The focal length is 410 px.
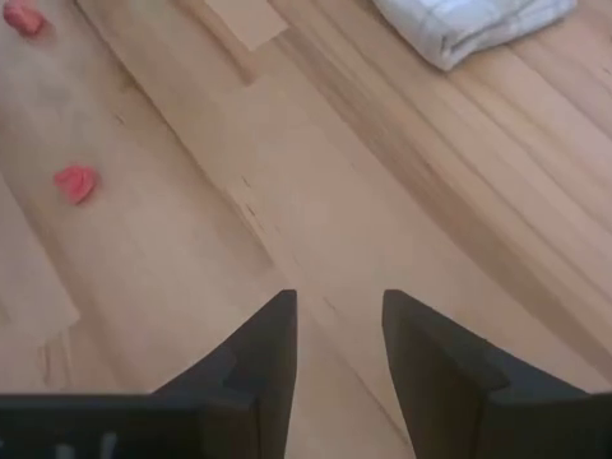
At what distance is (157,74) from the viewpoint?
0.361 m

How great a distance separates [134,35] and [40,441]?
0.415m

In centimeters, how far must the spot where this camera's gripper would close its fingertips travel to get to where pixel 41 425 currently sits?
8.2

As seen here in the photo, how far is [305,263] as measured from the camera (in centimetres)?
30.3

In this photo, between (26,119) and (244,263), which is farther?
(26,119)

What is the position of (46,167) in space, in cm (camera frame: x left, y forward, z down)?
(21.9, 34.6, -5.2)

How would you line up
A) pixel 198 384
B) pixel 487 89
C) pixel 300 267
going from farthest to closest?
pixel 487 89 > pixel 300 267 > pixel 198 384

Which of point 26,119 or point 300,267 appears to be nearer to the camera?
point 300,267

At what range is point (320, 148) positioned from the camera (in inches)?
12.86

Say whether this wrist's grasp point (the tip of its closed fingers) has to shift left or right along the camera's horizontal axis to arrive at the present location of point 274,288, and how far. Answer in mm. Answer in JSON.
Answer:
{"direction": "left", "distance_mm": 33}

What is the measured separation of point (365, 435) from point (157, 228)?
212mm

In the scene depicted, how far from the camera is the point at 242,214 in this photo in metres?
0.318

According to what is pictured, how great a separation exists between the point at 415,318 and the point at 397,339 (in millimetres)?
11

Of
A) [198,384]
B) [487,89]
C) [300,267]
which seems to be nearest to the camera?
[198,384]

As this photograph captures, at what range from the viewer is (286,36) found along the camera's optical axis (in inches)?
14.13

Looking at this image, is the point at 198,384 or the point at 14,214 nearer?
the point at 198,384

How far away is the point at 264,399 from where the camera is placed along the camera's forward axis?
6.2cm

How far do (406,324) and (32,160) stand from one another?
1.231ft

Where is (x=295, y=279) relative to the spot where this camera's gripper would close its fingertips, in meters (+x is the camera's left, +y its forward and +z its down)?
(0.019, 0.191, 0.018)

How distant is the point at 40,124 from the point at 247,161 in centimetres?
19.2

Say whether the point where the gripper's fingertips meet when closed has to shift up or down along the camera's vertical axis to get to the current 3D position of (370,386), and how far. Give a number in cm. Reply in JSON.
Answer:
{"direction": "down", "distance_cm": 8.6}

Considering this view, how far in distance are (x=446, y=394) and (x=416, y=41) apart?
0.309m

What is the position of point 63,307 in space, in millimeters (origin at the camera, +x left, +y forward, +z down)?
(184, 311, 60)

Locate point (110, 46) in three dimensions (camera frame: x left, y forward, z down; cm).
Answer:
(17.8, 37.4, -16.7)

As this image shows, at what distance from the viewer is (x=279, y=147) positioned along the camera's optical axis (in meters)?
0.330

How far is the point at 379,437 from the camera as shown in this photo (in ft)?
0.875

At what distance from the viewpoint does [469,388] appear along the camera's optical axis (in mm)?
64
